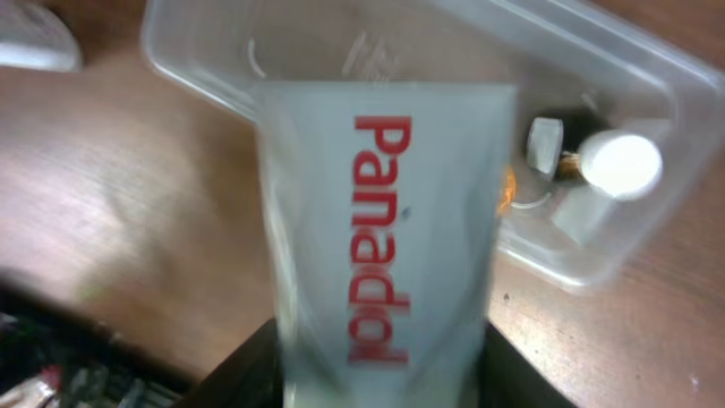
| closest to lens, the surface at (x=16, y=296) or the surface at (x=402, y=297) | the surface at (x=402, y=297) |
| the surface at (x=147, y=214) distance to camera | 376 mm |
| nearest pick (the surface at (x=479, y=246), the surface at (x=527, y=336)) | the surface at (x=479, y=246) |
| camera range to the surface at (x=420, y=127) | 65 mm |
| range to the surface at (x=573, y=24) | 200 mm |
| the surface at (x=147, y=214) to the surface at (x=527, y=336) straight line | 391 mm |
| real distance the surface at (x=573, y=24) to the surface at (x=479, y=246) | 193 mm |
